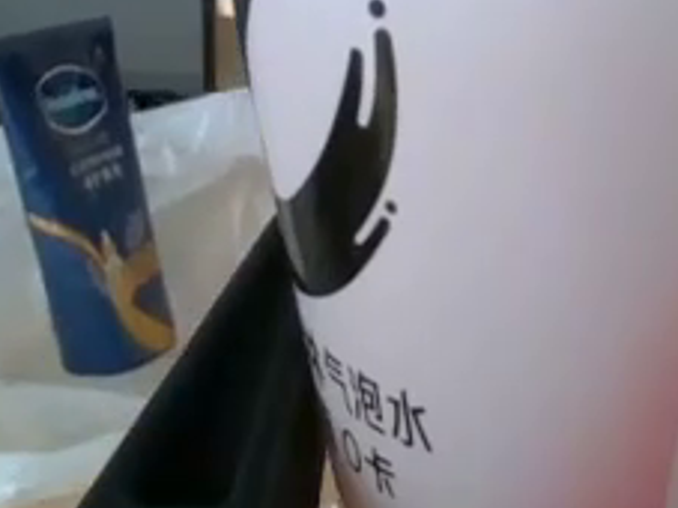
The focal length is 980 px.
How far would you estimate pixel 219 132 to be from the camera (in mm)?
583

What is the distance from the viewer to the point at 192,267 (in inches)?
24.46

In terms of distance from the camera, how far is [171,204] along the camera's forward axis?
0.605 meters

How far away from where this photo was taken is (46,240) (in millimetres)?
509

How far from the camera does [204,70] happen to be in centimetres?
85.0
